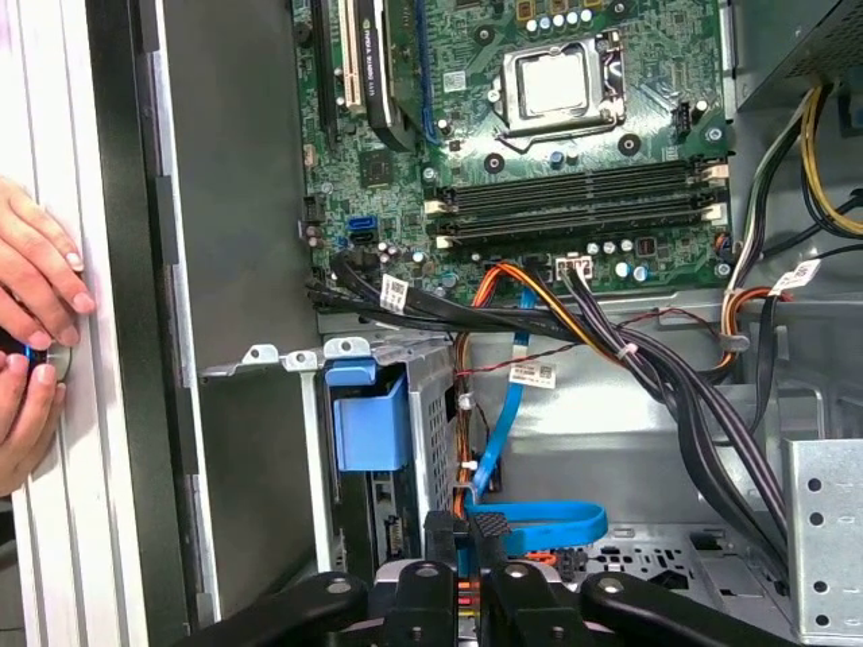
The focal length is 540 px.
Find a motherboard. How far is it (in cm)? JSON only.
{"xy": [546, 135], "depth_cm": 30.5}
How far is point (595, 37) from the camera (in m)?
0.294
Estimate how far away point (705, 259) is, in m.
0.291
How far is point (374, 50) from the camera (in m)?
0.255
